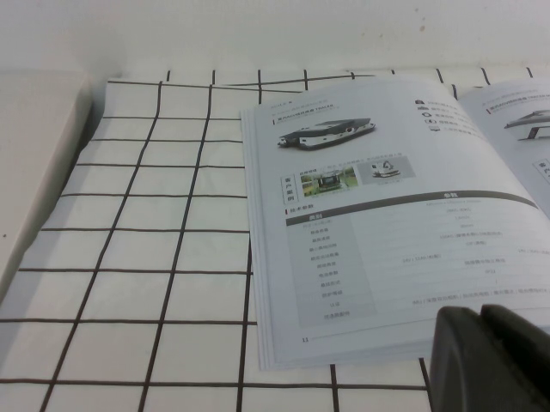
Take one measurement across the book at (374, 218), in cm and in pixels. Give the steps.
Real span: about 20.9 cm
Edges: (250, 228), (537, 206)
Span in pixels = sqrt((537 - 250)^2 + (228 - 206)^2) = 288 px
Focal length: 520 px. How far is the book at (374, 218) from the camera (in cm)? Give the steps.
Distance = focal length * real span / span in pixels = 520 * 20.9 / 288 = 37.7 cm
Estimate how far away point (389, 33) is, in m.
0.561
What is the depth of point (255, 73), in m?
0.573
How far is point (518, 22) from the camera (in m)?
0.563
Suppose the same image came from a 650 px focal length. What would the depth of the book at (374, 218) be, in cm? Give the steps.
Distance = focal length * real span / span in pixels = 650 * 20.9 / 288 = 47.2 cm
